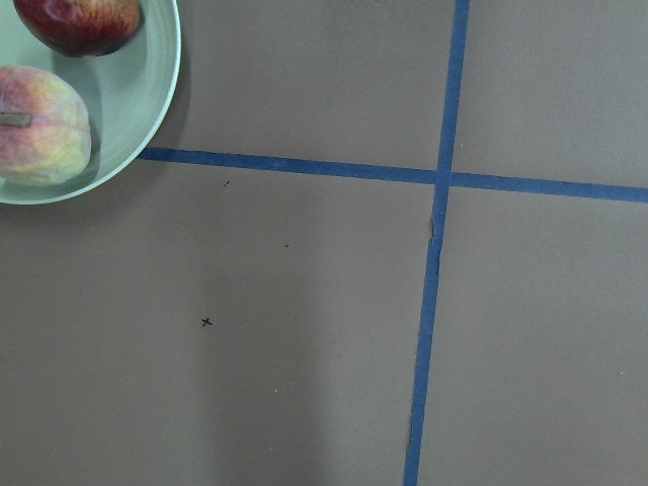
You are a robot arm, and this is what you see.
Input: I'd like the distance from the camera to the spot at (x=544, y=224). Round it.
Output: 37 centimeters
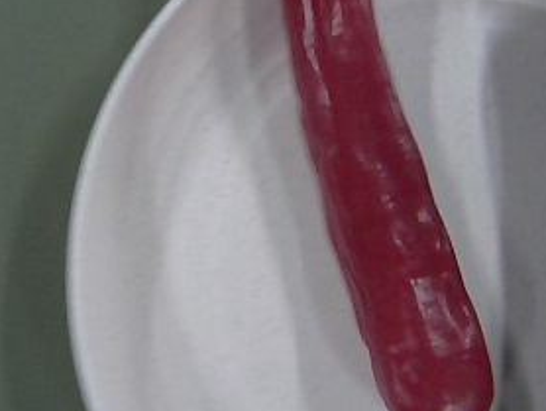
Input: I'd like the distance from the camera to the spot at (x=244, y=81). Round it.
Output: 25 centimeters
